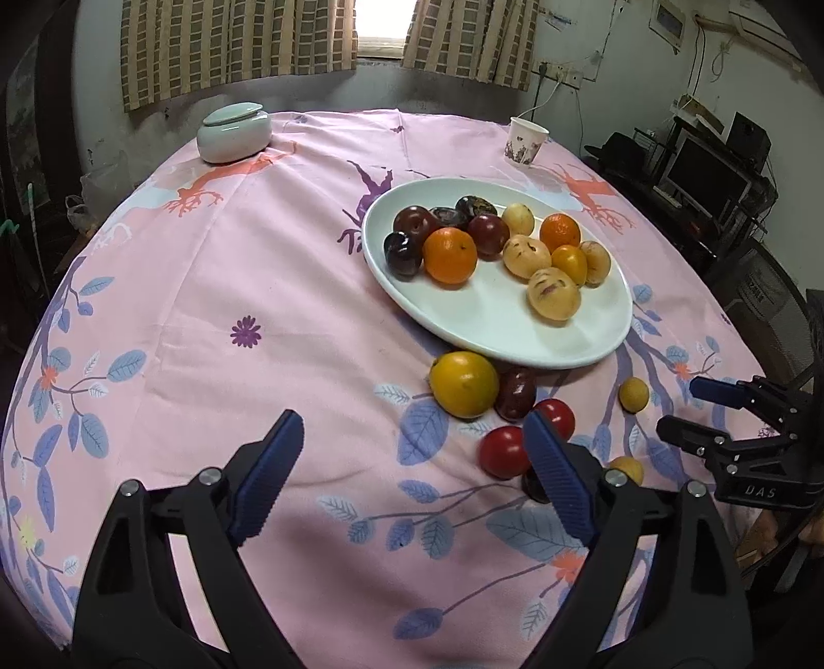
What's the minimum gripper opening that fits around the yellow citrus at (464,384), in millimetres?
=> 40
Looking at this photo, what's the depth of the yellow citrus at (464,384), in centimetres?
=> 17.1
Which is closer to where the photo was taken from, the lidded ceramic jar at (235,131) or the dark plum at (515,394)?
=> dark plum
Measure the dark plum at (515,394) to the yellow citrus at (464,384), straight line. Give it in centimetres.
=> 3.4
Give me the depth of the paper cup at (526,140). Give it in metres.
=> 0.447
